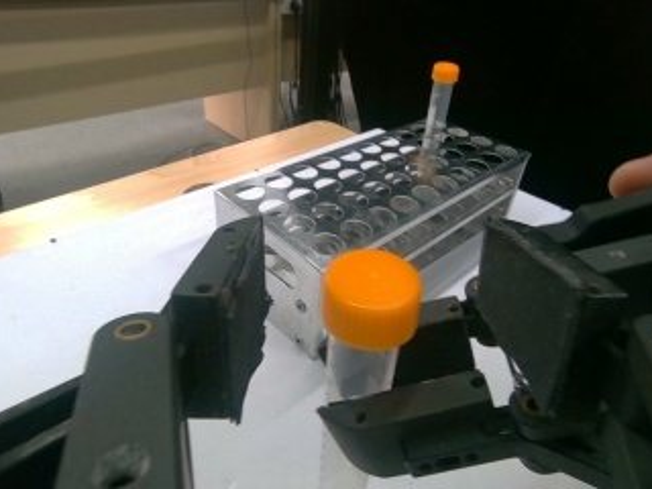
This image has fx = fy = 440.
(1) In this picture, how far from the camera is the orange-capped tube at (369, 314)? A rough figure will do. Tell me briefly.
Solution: 3 inches from the camera.
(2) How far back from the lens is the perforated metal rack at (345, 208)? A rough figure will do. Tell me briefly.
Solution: It's about 11 inches away.
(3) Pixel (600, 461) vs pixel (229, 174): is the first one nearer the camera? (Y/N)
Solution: Y
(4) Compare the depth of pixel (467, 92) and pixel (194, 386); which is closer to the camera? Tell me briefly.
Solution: Pixel (194, 386) is closest.
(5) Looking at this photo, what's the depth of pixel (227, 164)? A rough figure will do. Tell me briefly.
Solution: About 20 inches.
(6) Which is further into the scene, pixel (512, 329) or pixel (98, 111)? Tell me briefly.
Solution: Pixel (98, 111), it's more distant.
